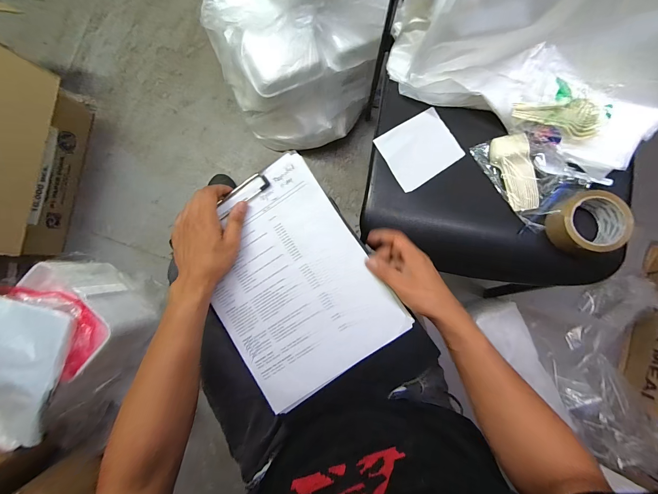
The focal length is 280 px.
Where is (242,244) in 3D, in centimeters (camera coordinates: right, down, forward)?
(-12.1, -0.4, 39.8)

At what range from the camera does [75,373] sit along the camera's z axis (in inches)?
28.59

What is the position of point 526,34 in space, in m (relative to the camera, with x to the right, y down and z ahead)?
(0.334, -0.359, 0.481)

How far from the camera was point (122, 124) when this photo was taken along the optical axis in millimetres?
1041

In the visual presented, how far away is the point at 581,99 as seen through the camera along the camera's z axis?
1.555ft

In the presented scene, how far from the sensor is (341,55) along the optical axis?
0.699 metres

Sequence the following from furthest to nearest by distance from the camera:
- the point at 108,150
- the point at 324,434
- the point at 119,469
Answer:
the point at 108,150 → the point at 324,434 → the point at 119,469

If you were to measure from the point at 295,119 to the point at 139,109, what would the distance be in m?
0.653

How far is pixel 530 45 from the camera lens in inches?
19.73

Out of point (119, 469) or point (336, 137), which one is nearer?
point (119, 469)

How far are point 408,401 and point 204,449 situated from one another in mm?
849

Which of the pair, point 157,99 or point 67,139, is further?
point 157,99

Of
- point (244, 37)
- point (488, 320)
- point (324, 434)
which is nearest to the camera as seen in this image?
point (324, 434)

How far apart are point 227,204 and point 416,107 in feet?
1.313

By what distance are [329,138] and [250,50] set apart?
31.9cm

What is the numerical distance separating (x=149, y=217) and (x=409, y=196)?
917 mm

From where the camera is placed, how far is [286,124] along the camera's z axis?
0.862 metres

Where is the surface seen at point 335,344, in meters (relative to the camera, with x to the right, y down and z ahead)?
(0.009, 0.132, 0.384)

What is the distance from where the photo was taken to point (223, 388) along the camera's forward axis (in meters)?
0.446

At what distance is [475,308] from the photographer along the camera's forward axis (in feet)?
2.805

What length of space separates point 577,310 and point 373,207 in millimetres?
847

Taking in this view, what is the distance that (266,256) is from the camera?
1.298 feet

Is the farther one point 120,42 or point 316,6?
point 120,42
